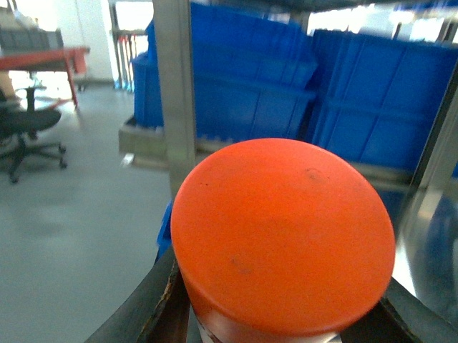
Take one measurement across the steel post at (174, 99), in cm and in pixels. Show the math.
True size: about 6.7 cm
Edge pixels: (162, 100), (194, 99)
Apparent size = sqrt((194 - 162)^2 + (100 - 99)^2) = 32 px
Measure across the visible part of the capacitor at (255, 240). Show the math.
True size: about 4.9 cm
Edge pixels: (172, 240), (394, 240)
Apparent size = 394 - 172 = 222 px
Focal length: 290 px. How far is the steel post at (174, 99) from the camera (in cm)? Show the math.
Distance = focal length * true size / apparent size = 290 * 6.7 / 32 = 60.7 cm
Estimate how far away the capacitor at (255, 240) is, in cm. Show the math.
Distance = focal length * true size / apparent size = 290 * 4.9 / 222 = 6.4 cm
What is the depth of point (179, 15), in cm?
53.1
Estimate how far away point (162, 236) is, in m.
0.945
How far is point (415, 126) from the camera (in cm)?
72.7
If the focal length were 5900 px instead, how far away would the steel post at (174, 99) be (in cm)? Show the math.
Distance = focal length * true size / apparent size = 5900 * 6.7 / 32 = 1235.3 cm
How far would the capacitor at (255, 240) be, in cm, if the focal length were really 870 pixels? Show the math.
Distance = focal length * true size / apparent size = 870 * 4.9 / 222 = 19.2 cm
